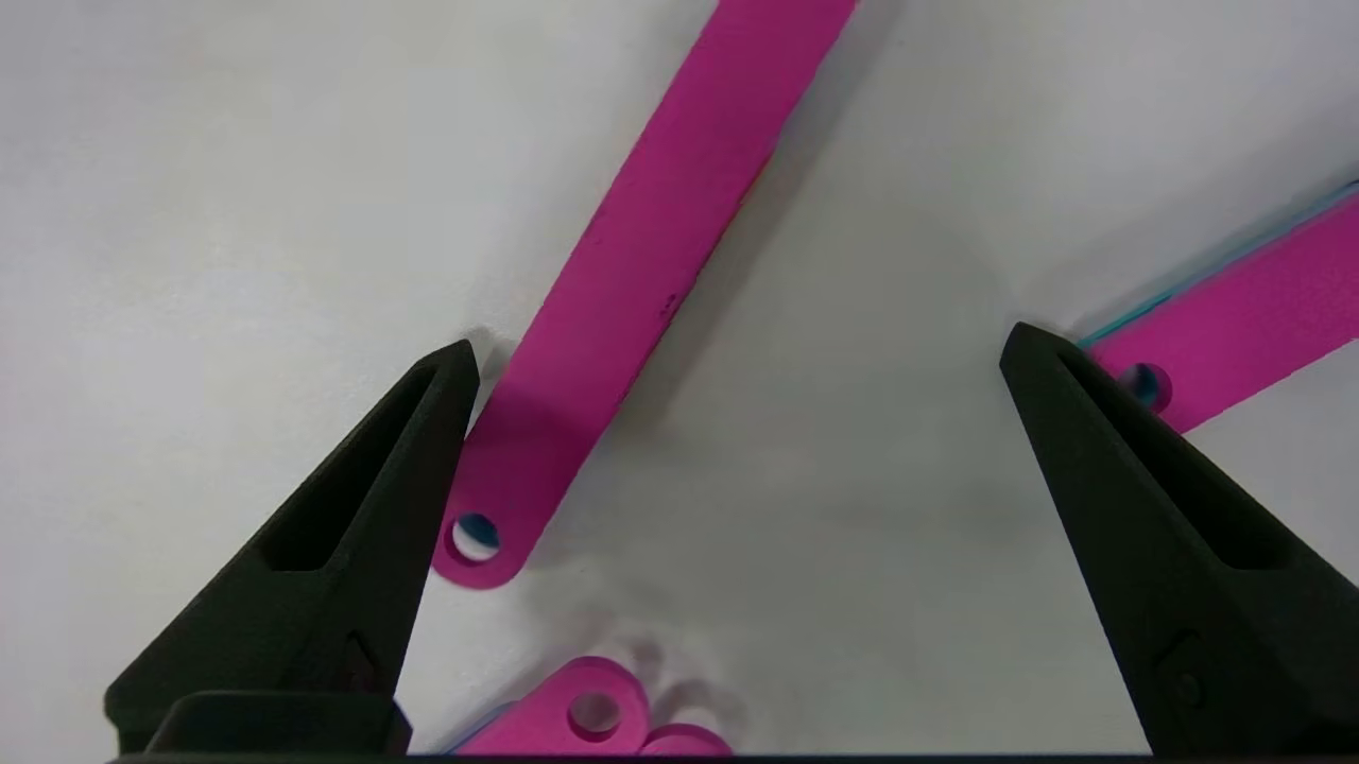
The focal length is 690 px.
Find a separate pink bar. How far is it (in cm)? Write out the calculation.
Pixel: (743, 77)
Opposite edges: (576, 246), (679, 306)
Size in the image = √((679 − 576)² + (306 − 246)²) = 119 px
Actual size ≈ 1.9 cm
Distance = focal length × actual size / size in the image = 690 × 1.9 / 119 = 11.0 cm
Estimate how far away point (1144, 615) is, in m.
0.086
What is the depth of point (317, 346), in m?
0.126
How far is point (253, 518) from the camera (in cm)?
12.8
